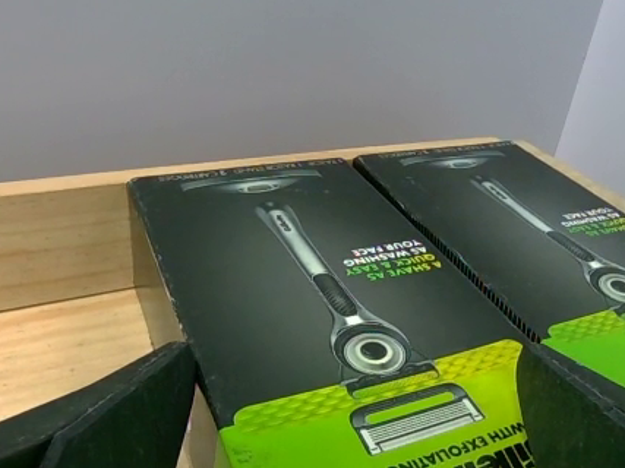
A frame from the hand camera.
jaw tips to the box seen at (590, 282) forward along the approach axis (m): 0.048
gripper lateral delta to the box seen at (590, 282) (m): right by 0.087
